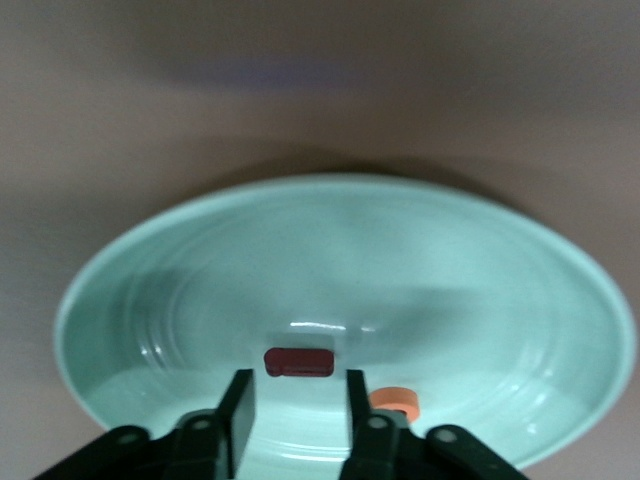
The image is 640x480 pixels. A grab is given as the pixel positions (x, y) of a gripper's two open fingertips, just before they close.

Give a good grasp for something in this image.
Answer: [[226, 356], [370, 360]]

